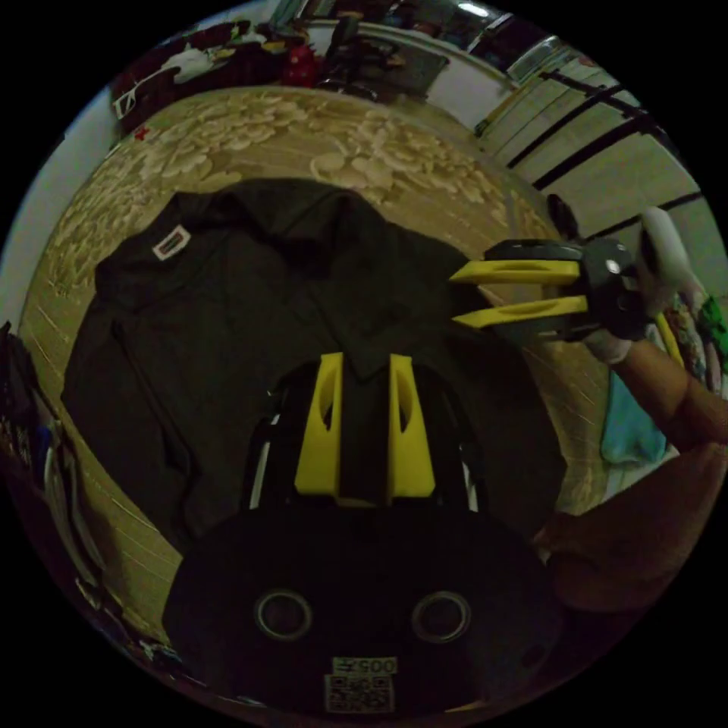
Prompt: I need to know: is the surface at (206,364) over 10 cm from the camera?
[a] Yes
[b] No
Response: [a]

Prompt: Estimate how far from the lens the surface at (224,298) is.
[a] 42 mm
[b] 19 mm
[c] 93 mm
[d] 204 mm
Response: [d]

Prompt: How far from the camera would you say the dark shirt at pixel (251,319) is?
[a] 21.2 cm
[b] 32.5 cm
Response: [a]

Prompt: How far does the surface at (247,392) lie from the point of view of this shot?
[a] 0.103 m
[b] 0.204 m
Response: [b]

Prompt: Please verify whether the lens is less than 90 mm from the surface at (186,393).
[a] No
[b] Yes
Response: [a]

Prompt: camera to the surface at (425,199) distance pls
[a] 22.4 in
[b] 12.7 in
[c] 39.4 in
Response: [b]

